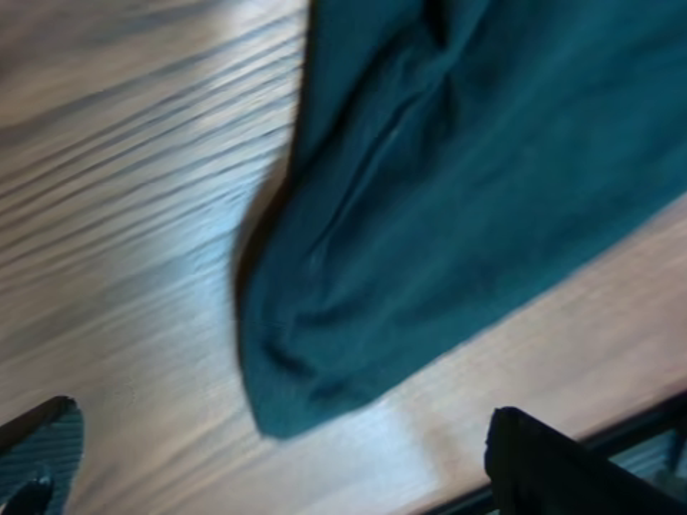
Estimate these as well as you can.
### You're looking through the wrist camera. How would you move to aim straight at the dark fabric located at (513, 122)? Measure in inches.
3.2 inches to the right and 1.7 inches up.

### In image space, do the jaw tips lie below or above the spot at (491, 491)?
Above.

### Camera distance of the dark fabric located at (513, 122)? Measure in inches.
6.6 inches.

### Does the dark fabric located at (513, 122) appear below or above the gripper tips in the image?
Above.

